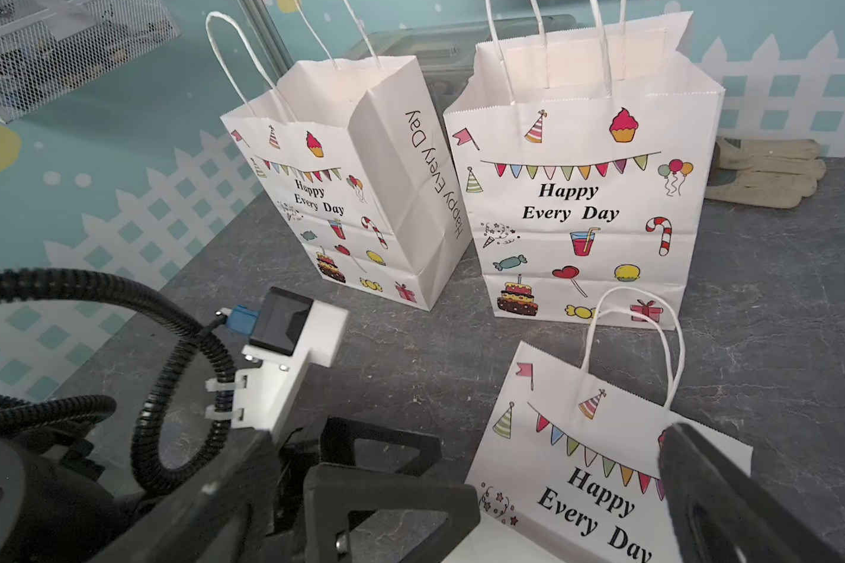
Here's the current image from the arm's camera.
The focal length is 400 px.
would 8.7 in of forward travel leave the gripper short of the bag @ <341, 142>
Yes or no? yes
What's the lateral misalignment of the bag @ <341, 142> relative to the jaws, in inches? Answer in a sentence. The left/right displacement of the bag @ <341, 142> relative to the tool tip is 4.9 in to the left.
